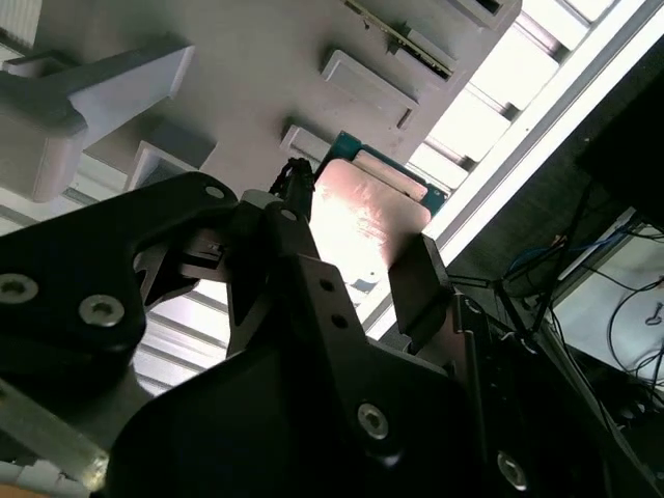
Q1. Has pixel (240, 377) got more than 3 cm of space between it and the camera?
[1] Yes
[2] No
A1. 1

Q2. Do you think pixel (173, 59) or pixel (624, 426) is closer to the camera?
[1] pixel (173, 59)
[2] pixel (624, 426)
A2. 1

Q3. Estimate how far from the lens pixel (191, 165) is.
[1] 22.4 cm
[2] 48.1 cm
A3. 1

